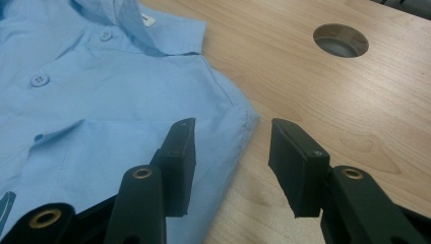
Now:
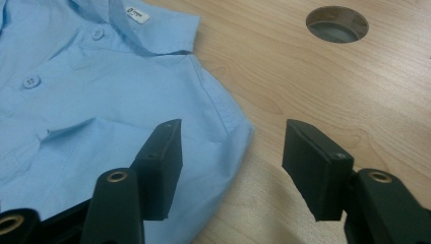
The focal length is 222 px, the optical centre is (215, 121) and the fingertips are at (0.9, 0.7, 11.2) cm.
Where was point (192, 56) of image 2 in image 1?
[203, 56]
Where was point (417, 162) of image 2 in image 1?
[423, 164]
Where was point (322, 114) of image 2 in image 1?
[337, 121]
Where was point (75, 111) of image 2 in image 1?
[89, 109]
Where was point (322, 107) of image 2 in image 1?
[336, 114]
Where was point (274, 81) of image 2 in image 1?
[291, 90]
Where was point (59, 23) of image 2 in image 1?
[62, 24]
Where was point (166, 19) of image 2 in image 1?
[174, 24]
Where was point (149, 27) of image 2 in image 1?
[158, 30]
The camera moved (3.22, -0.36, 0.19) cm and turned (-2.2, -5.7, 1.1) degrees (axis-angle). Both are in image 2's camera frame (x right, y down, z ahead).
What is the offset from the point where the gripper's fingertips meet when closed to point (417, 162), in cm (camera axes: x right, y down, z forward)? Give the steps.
In image 1: (423, 164)
Lens distortion: small
Corrected for the turn = (423, 164) rotated by (2.2, 5.7, -1.1) degrees = (468, 155)
Shift in x = 468 - 417 = 51 px
Pixels from centre = 468 - 215 = 253 px
Depth = (focal length * move right - pixels from centre * move ahead) / shift = (222 * 3.22 - 253 * 0.19) / 51 = (714.84 - 48.07) / 51 = 666.77 / 51 = 13.1 cm
Right of the camera ≈ 12.1 cm
Down from the camera ≈ 2.4 cm
Offset = (right, down, depth) - fingertips = (12.1, 2.4, 13.1) - (0.9, 0.7, 11.2) = (11.2, 1.7, 1.9) cm
Is that point where the fingertips would close? no
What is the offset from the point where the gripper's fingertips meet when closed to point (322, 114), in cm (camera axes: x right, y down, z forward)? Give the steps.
In image 1: (337, 121)
Lens distortion: small
Corrected for the turn = (337, 121) rotated by (2.2, 5.7, -1.1) degrees = (368, 109)
Shift in x = 368 - 322 = 46 px
Pixels from centre = 368 - 215 = 153 px
Depth = (focal length * move right - pixels from centre * move ahead) / shift = (222 * 3.22 - 153 * 0.19) / 46 = (714.84 - 29.07) / 46 = 685.77 / 46 = 14.9 cm
Right of the camera = (x - centre x) * depth / focal length = (322 - 215) * 14.9 / 222 = 7.2 cm
Down from the camera = (y - centre y) * depth / focal length = (114 - 121) * 14.9 / 222 = -0.5 cm
Offset = (right, down, depth) - fingertips = (7.2, -0.5, 14.9) - (0.9, 0.7, 11.2) = (6.3, -1.2, 3.7) cm
Is that point where the fingertips would close? no
